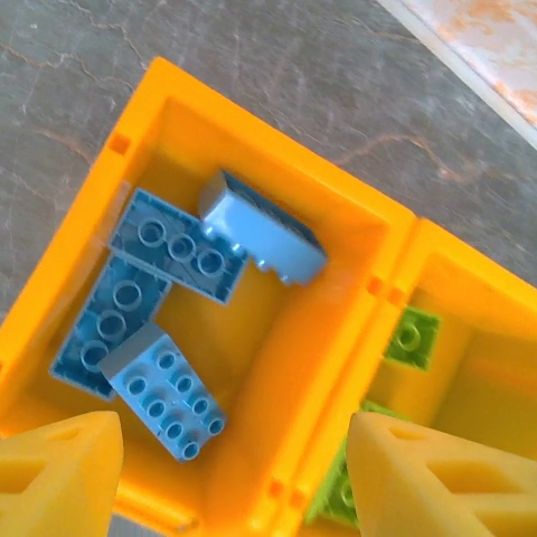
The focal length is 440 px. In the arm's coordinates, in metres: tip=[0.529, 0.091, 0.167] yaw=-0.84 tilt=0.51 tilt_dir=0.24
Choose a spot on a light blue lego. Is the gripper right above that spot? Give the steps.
Light blue lego: at (148, 371)
Where the gripper would land: (174, 345)
Gap right in the picture ≈ -0.012 m
Gap up in the picture ≈ -0.011 m
Picture right, in the arm's axes = (cos(yaw), sin(yaw)) = (cos(-0.84), sin(-0.84)) = (0.667, -0.745)
Picture up, in the arm's axes = (-sin(yaw), cos(yaw)) = (0.745, 0.667)
Move = gap right × picture right + gap up × picture up = -0.012 × (0.667, -0.745) + (-0.011) × (0.745, 0.667) = (-0.016, 0.002) m
Target = tip + move = (0.529, 0.091) + (-0.016, 0.002) = (0.513, 0.093) m
Length of the move = √((-0.016)² + 0.002²) = 0.016 m
Lined up (within 0.02 m)? 0.016 < 0.02, so yes
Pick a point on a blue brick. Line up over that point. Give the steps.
Blue brick: at (160, 237)
Where the gripper would land: (174, 345)
Gap right in the picture ≈ -0.005 m
Gap up in the picture ≈ 0.050 m
Picture right, in the arm's axes = (cos(yaw), sin(yaw)) = (cos(-0.84), sin(-0.84)) = (0.667, -0.745)
Picture up, in the arm's axes = (-sin(yaw), cos(yaw)) = (0.745, 0.667)
Move = gap right × picture right + gap up × picture up = -0.005 × (0.667, -0.745) + 0.050 × (0.745, 0.667) = (0.034, 0.037) m
Target = tip + move = (0.529, 0.091) + (0.034, 0.037) = (0.563, 0.128) m
Length of the move = √(0.034² + 0.037²) = 0.050 m
Lined up to begin with (within 0.02 m)? 0.050 ≥ 0.02, so no
